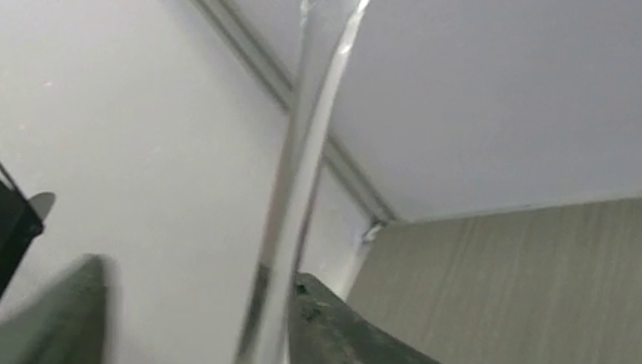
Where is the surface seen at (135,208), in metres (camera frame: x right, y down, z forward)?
(-0.206, 0.030, 0.690)

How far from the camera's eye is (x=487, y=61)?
737mm

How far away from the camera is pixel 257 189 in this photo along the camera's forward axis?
0.830 metres

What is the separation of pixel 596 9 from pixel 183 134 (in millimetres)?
443

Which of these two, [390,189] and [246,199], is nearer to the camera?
[246,199]

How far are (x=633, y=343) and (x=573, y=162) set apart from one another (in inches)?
9.65

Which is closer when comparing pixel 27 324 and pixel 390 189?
pixel 27 324

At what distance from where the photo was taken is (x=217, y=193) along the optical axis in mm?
779

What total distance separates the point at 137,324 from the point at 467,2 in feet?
1.585

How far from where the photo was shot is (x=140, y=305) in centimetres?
67.4

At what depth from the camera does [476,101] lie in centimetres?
77.9

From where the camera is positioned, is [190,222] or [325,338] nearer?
[325,338]

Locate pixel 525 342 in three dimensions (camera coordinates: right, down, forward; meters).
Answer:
(0.198, 0.159, 0.668)

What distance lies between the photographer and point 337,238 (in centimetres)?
92.6

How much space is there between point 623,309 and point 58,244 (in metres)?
0.543

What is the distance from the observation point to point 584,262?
0.703m

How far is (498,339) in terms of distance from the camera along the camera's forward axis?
0.689 metres

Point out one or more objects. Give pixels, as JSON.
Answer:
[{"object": "stem", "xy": [297, 174]}]
